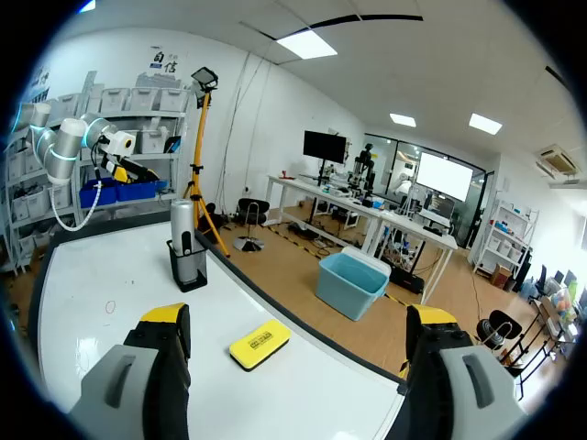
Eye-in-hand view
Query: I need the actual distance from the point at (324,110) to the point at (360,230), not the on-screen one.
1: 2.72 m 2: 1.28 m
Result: 1: 2.72 m
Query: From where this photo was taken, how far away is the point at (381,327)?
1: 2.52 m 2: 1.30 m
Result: 2: 1.30 m
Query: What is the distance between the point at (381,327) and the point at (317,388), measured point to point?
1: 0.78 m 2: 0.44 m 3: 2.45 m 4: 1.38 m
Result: 4: 1.38 m
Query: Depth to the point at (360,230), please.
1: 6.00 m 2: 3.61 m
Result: 2: 3.61 m
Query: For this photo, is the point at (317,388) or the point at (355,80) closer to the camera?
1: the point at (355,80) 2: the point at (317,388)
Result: 2: the point at (317,388)
